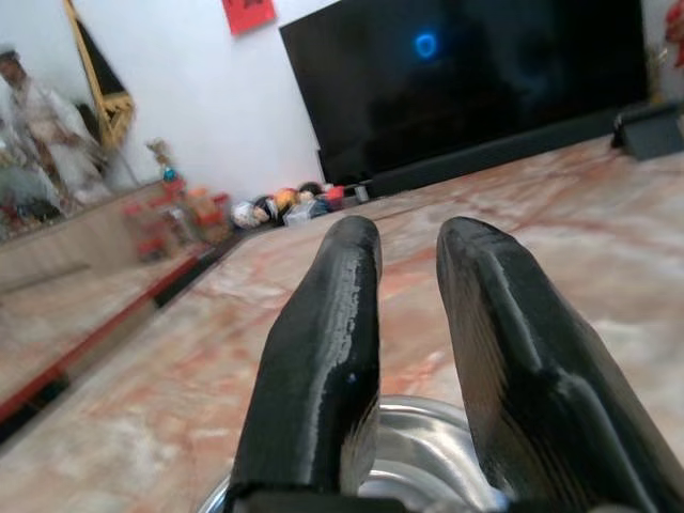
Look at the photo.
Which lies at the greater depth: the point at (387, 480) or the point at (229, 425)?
The point at (229, 425).
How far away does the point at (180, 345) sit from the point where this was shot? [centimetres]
53.1 cm.
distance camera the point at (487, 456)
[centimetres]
7.4 cm.
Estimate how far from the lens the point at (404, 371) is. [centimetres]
32.2 cm.
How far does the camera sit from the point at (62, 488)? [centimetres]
35.0 cm.
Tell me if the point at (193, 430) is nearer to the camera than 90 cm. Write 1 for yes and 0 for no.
1
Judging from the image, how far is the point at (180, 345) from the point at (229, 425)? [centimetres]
21.8 cm.
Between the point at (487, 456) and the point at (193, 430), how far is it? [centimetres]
33.8 cm.
